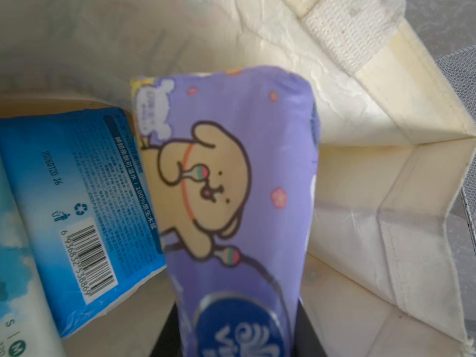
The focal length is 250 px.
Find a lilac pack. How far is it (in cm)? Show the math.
Location: (226, 130)
Endpoints: (159, 231), (311, 216)
Size in pixels = sqrt((311 - 159)^2 + (231 - 216)^2) = 153 px
True size ≈ 3.8 cm
Distance = focal length * true size / size in pixels = 250 * 3.8 / 153 = 6.2 cm
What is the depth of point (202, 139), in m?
0.060
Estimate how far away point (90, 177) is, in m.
0.173
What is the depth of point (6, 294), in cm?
12.4
